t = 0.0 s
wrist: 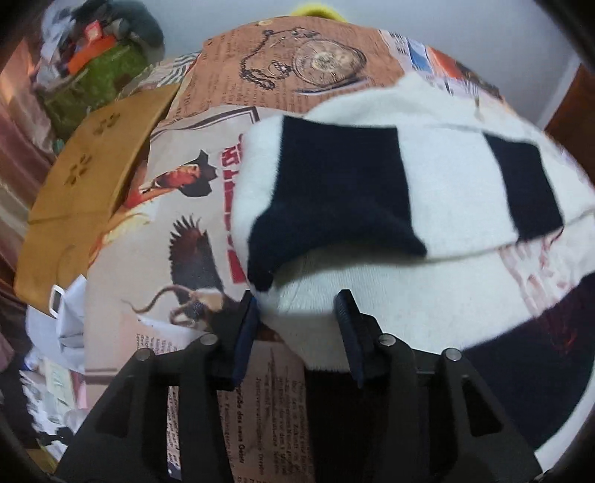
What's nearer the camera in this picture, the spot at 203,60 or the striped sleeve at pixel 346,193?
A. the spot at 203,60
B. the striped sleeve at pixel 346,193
B

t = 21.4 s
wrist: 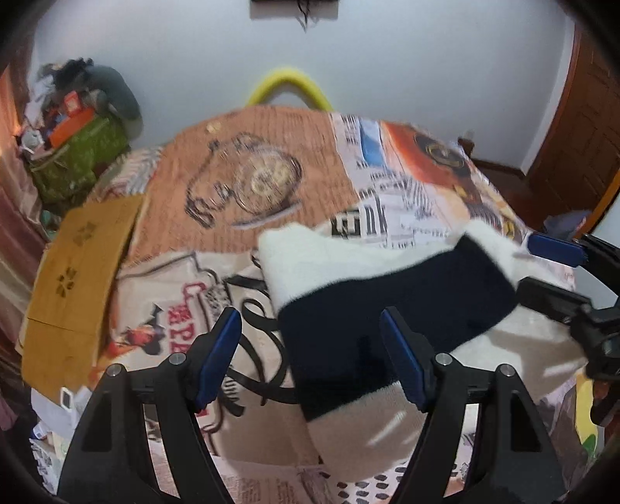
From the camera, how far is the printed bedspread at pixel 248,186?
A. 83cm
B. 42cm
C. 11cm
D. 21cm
B

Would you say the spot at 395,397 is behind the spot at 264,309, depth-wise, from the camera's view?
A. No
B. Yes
A

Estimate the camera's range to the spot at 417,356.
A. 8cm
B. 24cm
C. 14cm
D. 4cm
A

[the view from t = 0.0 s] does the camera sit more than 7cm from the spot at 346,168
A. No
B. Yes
B

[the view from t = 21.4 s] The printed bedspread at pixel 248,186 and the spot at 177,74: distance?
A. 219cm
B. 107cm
B

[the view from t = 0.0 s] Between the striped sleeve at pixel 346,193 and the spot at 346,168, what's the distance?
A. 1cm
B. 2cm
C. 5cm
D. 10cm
B

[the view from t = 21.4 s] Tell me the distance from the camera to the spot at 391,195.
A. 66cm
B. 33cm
B

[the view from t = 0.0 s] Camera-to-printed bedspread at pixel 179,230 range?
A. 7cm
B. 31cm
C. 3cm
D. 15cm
D

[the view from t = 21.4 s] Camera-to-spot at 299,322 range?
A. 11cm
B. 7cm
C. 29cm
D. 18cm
D

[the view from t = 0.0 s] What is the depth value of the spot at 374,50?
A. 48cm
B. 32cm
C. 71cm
B

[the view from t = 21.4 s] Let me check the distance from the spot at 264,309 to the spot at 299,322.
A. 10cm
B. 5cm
A

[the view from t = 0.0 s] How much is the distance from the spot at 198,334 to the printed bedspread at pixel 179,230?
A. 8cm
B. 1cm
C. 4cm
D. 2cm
A

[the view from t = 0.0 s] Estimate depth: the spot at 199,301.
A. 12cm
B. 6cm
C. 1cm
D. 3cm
A

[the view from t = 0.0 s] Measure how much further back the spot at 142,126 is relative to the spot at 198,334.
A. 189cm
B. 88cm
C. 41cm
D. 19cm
D

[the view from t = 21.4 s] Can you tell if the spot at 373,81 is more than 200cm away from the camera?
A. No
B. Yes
A

